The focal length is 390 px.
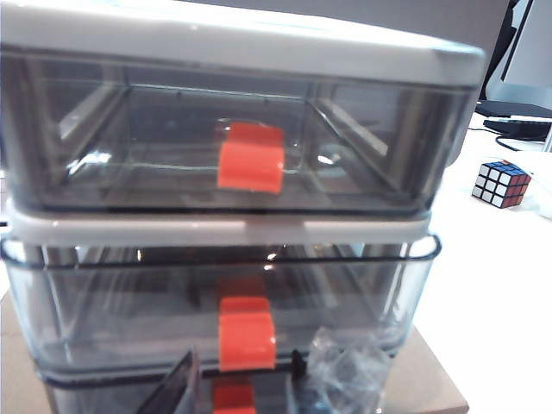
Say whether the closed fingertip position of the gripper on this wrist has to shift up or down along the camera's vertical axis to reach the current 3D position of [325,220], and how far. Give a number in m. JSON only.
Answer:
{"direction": "up", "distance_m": 0.034}

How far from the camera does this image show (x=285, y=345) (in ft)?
0.468

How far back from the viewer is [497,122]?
1.014m

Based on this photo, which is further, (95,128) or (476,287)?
(476,287)

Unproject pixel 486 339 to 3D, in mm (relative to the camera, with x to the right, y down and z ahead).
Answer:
(195, 126, 378)

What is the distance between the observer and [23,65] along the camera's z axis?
0.290 ft

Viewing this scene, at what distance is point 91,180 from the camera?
0.106 m

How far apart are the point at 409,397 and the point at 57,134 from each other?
0.633ft

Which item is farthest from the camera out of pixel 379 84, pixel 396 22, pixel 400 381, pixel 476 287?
pixel 396 22

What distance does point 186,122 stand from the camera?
106mm

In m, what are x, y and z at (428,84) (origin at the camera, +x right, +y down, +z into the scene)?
(0.040, -0.034, 0.109)

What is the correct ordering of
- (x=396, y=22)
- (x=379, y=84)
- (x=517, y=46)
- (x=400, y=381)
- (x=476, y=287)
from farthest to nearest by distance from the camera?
(x=517, y=46), (x=396, y=22), (x=476, y=287), (x=400, y=381), (x=379, y=84)

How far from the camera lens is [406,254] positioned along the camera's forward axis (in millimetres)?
138

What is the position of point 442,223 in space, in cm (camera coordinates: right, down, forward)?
(24.4, 2.4, 60.3)

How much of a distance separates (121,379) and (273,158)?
92 mm

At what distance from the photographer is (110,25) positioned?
0.087 meters

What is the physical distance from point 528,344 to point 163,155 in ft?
1.331

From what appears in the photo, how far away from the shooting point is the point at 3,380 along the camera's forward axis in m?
0.181

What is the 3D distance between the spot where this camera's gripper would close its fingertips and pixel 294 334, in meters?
0.050

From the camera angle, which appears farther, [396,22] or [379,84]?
[396,22]

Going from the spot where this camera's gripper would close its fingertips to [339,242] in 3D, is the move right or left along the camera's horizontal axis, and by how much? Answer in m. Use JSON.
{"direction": "right", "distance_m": 0.027}

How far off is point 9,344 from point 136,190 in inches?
6.07

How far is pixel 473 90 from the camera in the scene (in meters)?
0.112

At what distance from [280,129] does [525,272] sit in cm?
50.5

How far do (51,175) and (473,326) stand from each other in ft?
1.328

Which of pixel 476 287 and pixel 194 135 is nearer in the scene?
pixel 194 135

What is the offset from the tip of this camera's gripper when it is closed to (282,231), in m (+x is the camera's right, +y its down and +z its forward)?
(0.009, -0.031, 0.024)
